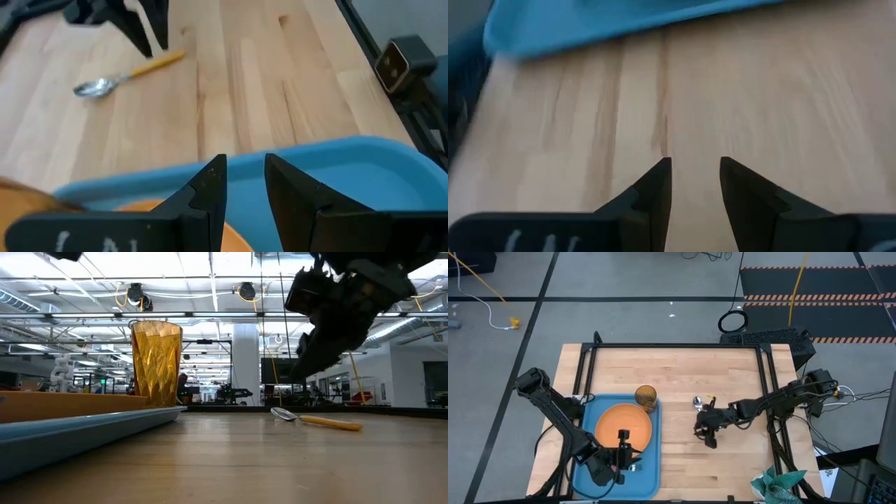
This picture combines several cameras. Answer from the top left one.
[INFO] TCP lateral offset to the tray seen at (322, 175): 91 millimetres right
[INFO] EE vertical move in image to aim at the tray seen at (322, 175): Down
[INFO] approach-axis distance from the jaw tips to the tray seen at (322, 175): 110 millimetres
